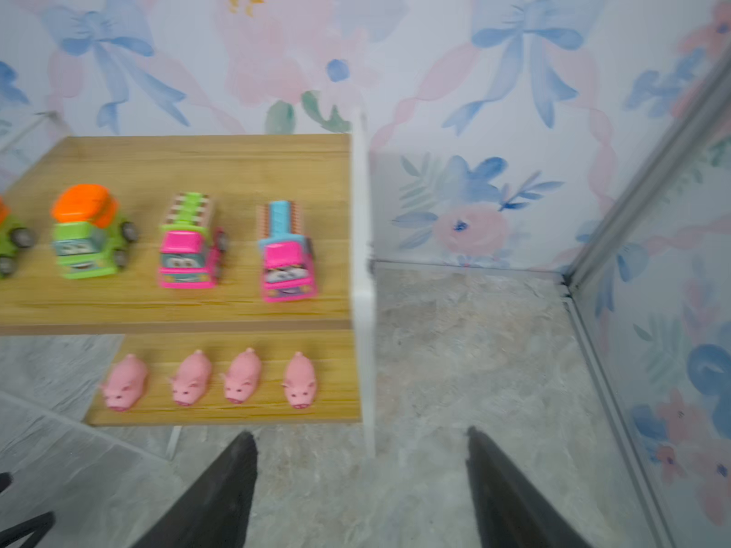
Q: distance between the surface at column 548, row 409 and the surface at column 717, row 419? 17.9 cm
Q: distance between the surface at column 314, row 147 and the surface at column 67, row 454? 53.3 cm
Q: distance between the surface at column 552, row 489 and the surface at column 216, row 113? 69.6 cm
Is it the surface at column 314, row 147 or the surface at column 164, row 26 that's farther from the camera? The surface at column 164, row 26
distance camera the surface at column 548, row 409 47.1 cm
Determine whether the surface at column 216, row 113 is positioned at a distance of less than 100 cm from the camera. Answer yes or no. Yes
In this picture, how far from the camera is the surface at column 717, row 419? 38.6 cm
